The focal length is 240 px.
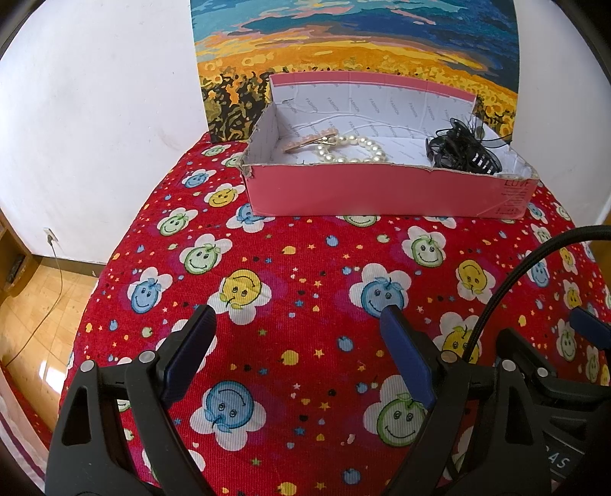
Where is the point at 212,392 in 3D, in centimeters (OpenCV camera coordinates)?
(-4.7, 8.0, 10.3)

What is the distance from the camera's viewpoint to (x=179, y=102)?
0.32 m

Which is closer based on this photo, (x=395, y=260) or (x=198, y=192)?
(x=395, y=260)

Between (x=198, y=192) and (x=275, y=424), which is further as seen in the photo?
(x=198, y=192)

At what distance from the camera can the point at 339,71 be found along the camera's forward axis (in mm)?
222

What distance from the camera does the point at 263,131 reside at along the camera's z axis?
0.22m

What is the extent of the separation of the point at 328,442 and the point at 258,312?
0.279 feet

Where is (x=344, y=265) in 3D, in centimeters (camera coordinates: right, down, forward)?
(3.0, 1.4, 15.2)

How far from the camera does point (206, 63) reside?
23.8cm

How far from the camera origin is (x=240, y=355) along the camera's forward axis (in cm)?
11.9

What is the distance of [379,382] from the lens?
0.333 feet

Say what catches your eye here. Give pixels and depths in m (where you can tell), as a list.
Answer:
- box (382, 194): 0.163 m
- white wall (95, 114)
- wooden floor (25, 304)

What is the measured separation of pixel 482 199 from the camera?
0.499 feet

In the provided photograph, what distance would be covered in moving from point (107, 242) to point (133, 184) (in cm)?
36.9

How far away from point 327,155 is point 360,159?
0.04m

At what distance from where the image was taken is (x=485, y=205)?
15.7cm

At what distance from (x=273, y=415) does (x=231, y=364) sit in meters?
0.04

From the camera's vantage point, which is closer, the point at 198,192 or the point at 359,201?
the point at 359,201
